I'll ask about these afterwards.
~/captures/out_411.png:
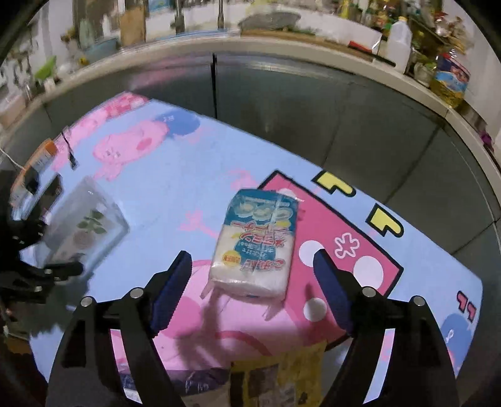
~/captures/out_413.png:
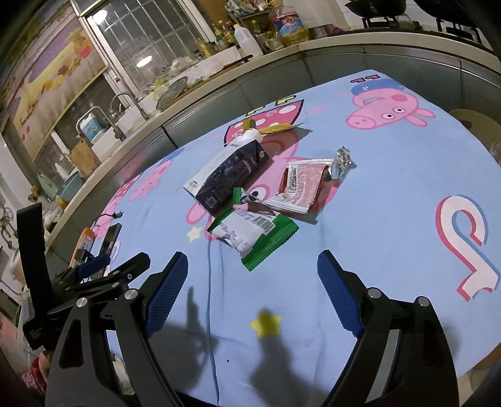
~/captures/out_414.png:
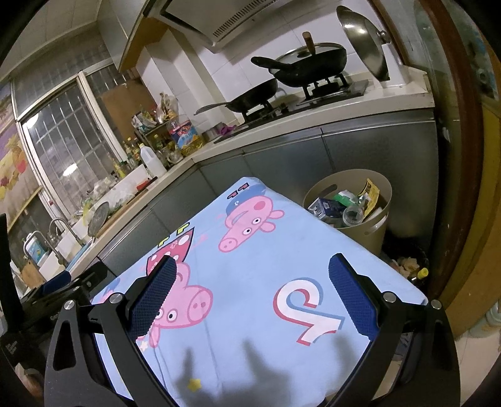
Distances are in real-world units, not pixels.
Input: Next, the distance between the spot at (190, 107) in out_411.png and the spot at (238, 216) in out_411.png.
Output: The spot at (190, 107) in out_411.png and the spot at (238, 216) in out_411.png sit about 20.6 in from each other.
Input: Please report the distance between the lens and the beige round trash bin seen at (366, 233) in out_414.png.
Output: The depth of the beige round trash bin seen at (366, 233) in out_414.png is 12.7 in.
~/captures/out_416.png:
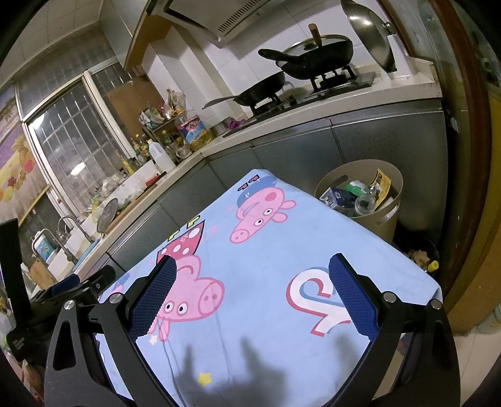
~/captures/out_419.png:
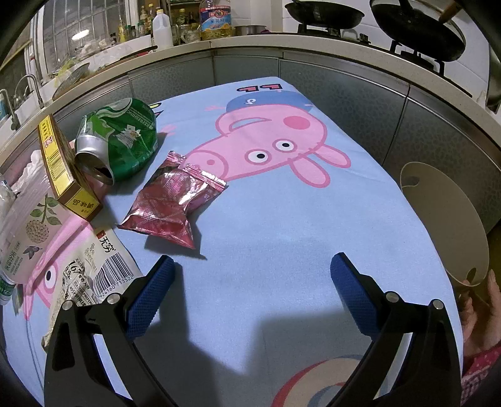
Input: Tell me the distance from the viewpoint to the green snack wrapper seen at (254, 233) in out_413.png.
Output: The distance from the camera to the green snack wrapper seen at (254, 233) in out_413.png is 7.4 in.
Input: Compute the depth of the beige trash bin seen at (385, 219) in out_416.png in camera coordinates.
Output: From the lens, the beige trash bin seen at (385, 219) in out_416.png is about 12.0 in away.
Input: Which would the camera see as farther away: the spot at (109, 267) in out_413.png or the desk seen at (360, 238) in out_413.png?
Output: Of the spot at (109, 267) in out_413.png and the desk seen at (360, 238) in out_413.png, the one farther from the camera is the spot at (109, 267) in out_413.png.
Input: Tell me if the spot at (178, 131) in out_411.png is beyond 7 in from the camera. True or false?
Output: true
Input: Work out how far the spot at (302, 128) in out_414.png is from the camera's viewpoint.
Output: From the lens, the spot at (302, 128) in out_414.png is about 21.8 in away.
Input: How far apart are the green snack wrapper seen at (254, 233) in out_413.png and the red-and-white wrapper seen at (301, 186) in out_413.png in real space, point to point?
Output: The straight-line distance between the green snack wrapper seen at (254, 233) in out_413.png and the red-and-white wrapper seen at (301, 186) in out_413.png is 2.9 in.
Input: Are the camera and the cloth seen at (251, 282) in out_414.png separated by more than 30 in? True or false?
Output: false
